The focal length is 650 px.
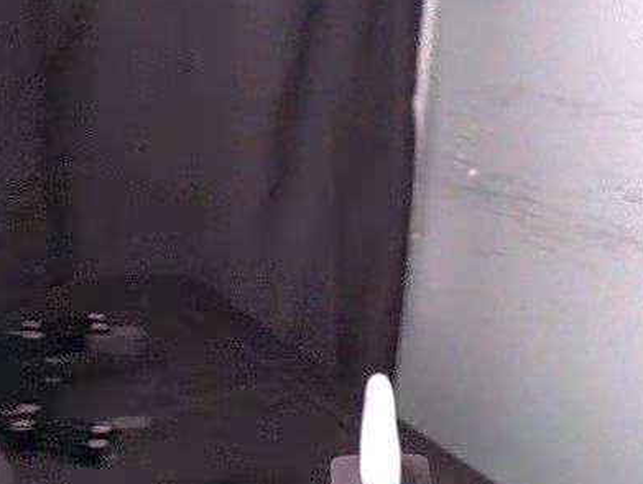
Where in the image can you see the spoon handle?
[377,437]

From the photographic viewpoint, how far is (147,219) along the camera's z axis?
2.906 feet

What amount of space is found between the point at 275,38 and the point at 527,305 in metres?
0.48

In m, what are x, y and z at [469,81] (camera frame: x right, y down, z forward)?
(0.197, -0.213, 0.853)

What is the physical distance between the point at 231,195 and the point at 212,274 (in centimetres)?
12.1

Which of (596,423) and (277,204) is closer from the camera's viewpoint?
(596,423)

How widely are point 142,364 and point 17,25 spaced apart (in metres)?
0.41

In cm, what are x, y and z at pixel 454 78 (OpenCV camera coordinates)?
(18.1, -22.3, 87.2)

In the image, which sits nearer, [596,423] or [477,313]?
[596,423]

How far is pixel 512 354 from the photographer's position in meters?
0.85

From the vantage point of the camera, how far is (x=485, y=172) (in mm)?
850

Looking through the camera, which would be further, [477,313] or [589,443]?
[477,313]

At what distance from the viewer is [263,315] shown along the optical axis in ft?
3.21

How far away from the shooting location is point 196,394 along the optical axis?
0.62 metres

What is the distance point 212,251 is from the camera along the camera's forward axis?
93.7 cm

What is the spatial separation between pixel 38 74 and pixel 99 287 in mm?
280

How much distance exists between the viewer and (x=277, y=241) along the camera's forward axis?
94.8cm

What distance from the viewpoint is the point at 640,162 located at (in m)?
0.69
